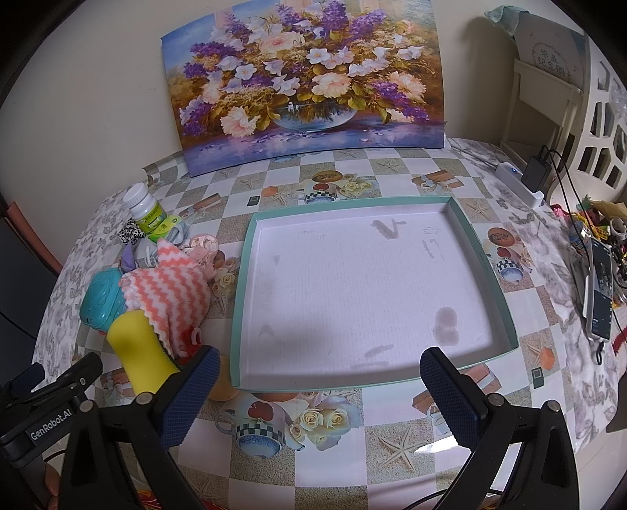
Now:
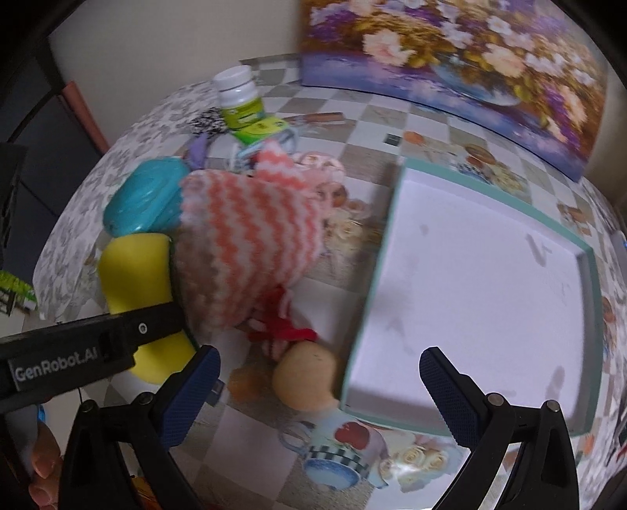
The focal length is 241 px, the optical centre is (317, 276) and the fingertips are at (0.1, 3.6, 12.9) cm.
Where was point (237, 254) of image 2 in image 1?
[159, 312]
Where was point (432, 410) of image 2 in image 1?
[312, 378]
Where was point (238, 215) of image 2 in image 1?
[154, 290]
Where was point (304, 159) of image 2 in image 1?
[191, 242]
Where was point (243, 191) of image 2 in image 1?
[153, 277]
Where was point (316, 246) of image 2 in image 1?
[205, 295]
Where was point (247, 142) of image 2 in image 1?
[157, 242]
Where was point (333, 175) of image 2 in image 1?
[210, 247]
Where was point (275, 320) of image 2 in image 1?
[191, 347]
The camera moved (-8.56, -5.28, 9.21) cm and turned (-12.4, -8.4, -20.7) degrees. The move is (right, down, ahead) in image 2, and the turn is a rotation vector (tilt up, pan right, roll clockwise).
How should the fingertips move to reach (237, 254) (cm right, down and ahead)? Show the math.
Same point in image 1: (159, 312)
Lens distortion: too large to triangulate
Depth ≈ 13.5 cm
Right of the camera ≈ -4.7 cm
Down from the camera ≈ -1.3 cm
Offset = (right, down, depth) - fingertips = (-4.7, -1.3, 13.5) - (0.1, 3.6, 12.9) = (-4.8, -4.9, 0.6) cm
Between the fingers? no
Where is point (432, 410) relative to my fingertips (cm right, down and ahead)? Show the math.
Same point in image 1: (312, 378)
Lens distortion: too large to triangulate
Depth ≈ 14.7 cm
Right of the camera ≈ 8.7 cm
Down from the camera ≈ 10.1 cm
Offset = (right, down, depth) - fingertips = (8.7, 10.1, 14.7) - (0.1, 3.6, 12.9) = (8.6, 6.5, 1.8) cm
Between the fingers? no
